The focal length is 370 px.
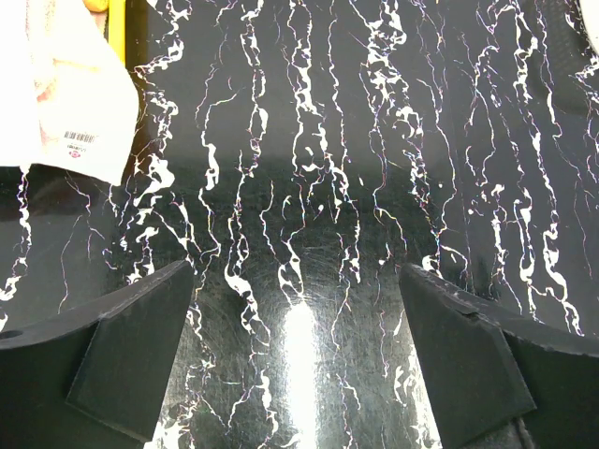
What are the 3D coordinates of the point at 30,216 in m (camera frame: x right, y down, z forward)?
(-0.258, -0.011, 0.344)

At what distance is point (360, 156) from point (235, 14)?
0.757 feet

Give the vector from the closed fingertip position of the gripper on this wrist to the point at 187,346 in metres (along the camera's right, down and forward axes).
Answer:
(-0.106, 0.094, 0.198)

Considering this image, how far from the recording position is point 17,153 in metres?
0.30

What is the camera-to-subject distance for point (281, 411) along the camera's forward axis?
0.35 meters

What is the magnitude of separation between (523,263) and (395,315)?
0.18 meters

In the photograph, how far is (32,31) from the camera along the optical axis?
0.28 meters

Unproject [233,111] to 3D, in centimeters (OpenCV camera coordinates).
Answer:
(-7.6, -13.1, 41.0)

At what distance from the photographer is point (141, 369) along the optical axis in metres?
0.10

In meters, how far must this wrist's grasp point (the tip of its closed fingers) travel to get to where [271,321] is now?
0.23

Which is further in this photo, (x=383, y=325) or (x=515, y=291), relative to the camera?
(x=515, y=291)

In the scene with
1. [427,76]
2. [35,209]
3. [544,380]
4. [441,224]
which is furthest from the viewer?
[427,76]

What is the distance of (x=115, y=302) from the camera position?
0.10m

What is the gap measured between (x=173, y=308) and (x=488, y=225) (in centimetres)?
41.9

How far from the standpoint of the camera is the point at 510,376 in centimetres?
7.4

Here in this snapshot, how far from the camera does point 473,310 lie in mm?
97

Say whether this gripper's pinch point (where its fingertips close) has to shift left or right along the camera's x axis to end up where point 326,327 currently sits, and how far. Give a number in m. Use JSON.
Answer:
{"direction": "right", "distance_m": 0.028}

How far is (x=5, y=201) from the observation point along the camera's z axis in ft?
1.12

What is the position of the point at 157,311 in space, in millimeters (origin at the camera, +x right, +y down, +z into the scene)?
(-45, 26, 114)

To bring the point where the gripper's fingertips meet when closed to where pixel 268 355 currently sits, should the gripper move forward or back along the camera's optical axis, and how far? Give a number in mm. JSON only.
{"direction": "forward", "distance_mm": 211}

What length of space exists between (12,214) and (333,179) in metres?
0.32

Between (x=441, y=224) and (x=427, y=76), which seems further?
(x=427, y=76)

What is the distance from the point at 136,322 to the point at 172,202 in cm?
29.2

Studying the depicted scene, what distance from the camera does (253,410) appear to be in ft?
1.14

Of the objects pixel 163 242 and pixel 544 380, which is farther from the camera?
pixel 163 242

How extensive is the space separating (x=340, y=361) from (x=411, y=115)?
1.009 ft

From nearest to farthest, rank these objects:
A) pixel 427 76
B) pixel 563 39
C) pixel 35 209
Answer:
pixel 35 209
pixel 427 76
pixel 563 39
